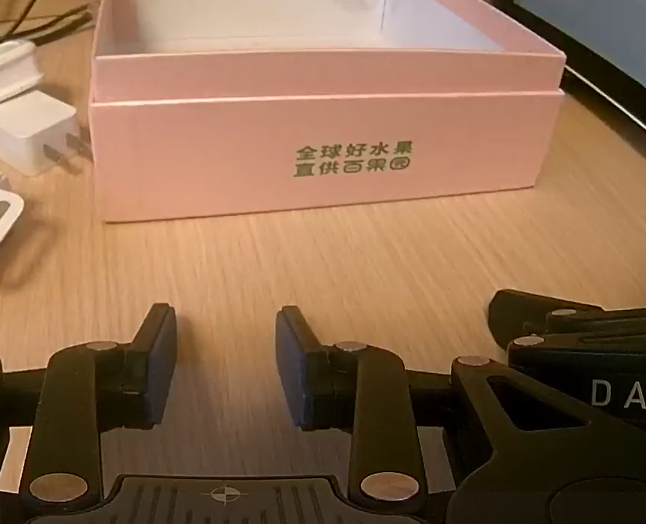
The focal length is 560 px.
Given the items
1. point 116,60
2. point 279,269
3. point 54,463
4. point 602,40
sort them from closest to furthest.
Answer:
point 54,463 → point 116,60 → point 279,269 → point 602,40

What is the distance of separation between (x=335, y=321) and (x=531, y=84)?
0.427 feet

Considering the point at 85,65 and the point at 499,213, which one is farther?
the point at 85,65

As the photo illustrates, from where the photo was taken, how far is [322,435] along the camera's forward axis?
0.150m

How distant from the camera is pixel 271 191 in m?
0.214

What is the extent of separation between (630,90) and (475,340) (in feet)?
0.703

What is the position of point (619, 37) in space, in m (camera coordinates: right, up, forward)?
(0.190, 0.129, 0.293)

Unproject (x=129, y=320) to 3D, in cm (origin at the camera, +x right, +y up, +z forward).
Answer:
(-6.1, -2.0, 17.0)

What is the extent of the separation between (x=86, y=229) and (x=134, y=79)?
0.063 metres

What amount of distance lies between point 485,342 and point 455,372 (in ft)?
0.291

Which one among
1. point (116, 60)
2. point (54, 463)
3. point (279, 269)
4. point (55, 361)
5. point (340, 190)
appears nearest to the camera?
point (54, 463)

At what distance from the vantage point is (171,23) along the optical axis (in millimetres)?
332

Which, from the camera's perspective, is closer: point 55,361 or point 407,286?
point 55,361

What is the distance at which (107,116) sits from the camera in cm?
17.5

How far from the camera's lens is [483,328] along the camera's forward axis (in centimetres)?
18.6

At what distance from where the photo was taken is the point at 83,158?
23.4 centimetres

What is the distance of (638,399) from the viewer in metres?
0.105

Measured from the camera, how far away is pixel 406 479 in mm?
69

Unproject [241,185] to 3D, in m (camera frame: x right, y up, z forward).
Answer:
(-0.031, 0.029, 0.208)

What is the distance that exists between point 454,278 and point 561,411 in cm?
12.3

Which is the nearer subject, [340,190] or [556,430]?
[556,430]

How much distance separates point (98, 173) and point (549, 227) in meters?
0.189

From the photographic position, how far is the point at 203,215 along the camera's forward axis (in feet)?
0.697
